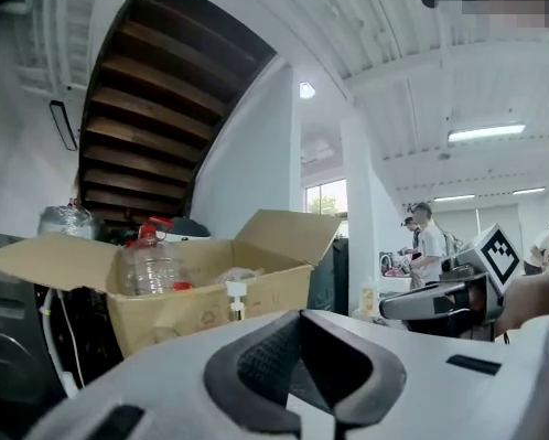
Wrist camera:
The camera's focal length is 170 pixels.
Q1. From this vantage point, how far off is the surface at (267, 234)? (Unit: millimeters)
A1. The depth is 816 mm.

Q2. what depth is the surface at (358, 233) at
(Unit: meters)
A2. 1.384 m from the camera.

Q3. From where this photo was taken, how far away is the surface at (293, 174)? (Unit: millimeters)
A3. Roughly 944 mm from the viewpoint.

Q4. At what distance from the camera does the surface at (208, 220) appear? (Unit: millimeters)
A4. The depth is 1687 mm.

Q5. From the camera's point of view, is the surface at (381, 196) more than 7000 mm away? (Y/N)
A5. N.

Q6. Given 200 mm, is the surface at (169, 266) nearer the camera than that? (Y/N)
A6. N.

